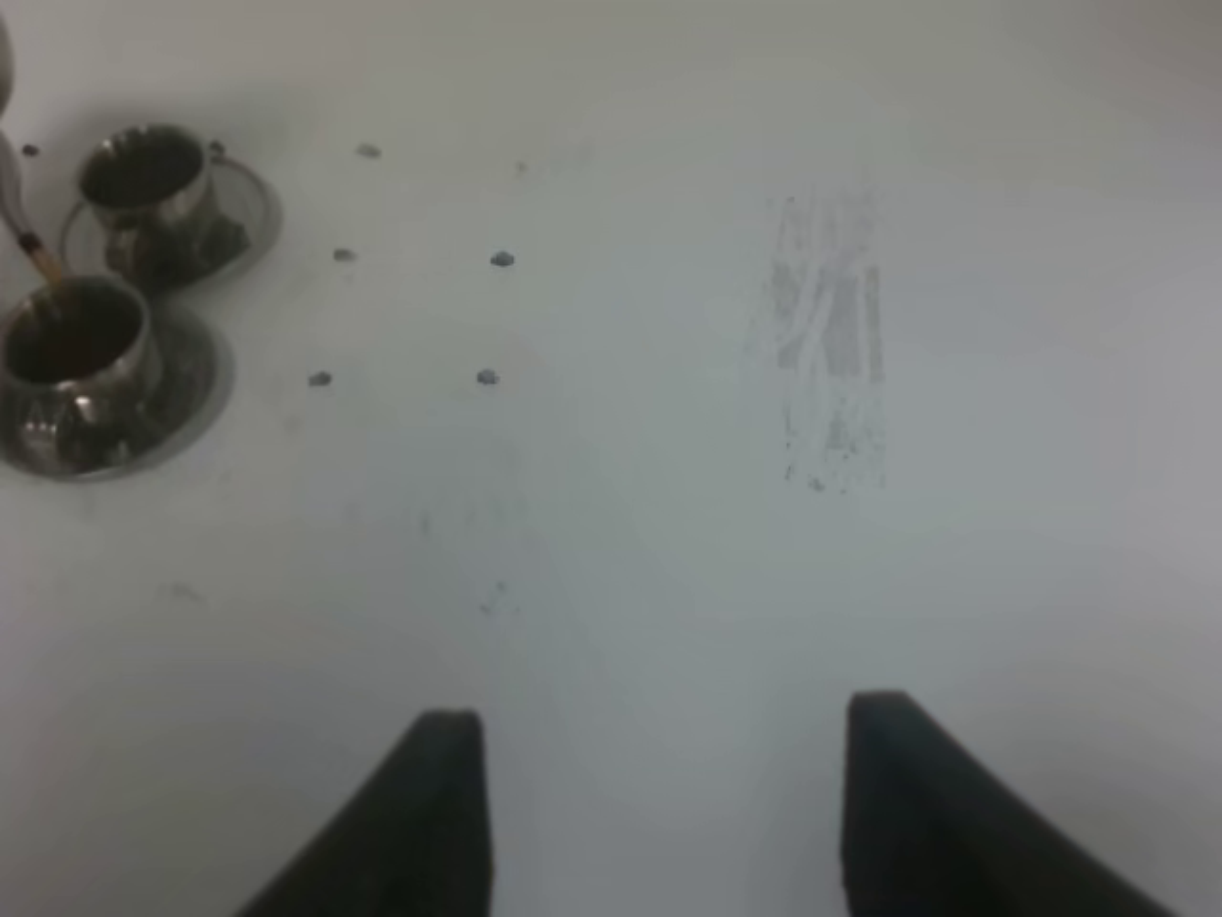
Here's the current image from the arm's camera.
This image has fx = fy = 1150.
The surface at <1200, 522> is 0.0 centimeters above the table.
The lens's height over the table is 34.9 centimeters.
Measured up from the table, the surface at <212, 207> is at 2.0 centimeters.
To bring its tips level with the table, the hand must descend 23.5 centimeters.
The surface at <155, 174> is 2.9 centimeters above the table.
